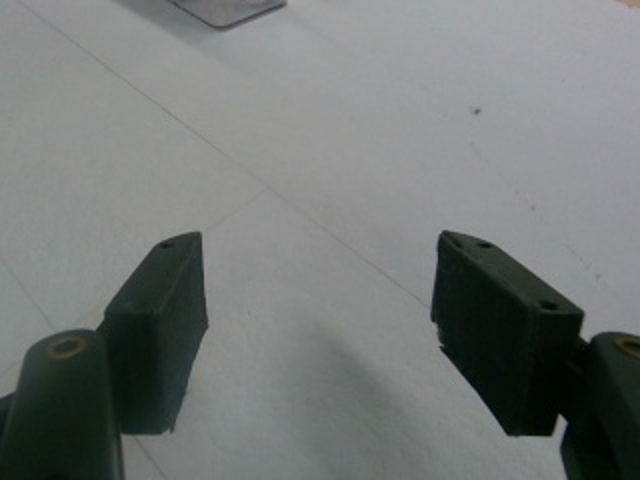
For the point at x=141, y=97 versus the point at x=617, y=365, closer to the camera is the point at x=617, y=365.
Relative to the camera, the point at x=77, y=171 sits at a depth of 17cm.
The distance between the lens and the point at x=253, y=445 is 12cm.
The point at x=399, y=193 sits 18cm from the camera.
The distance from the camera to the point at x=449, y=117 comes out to 22cm.
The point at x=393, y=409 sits 13cm from the camera.
